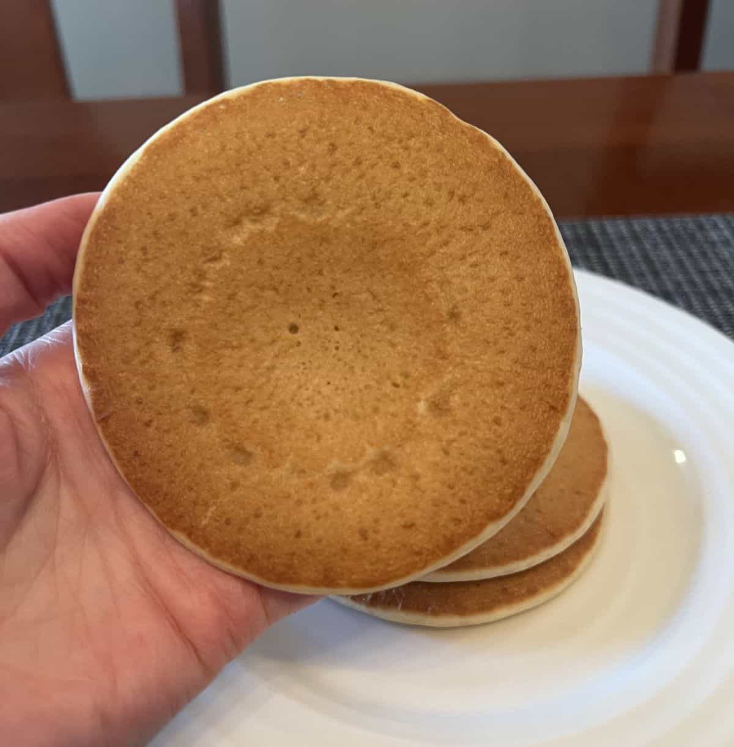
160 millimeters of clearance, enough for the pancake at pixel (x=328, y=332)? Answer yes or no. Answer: yes
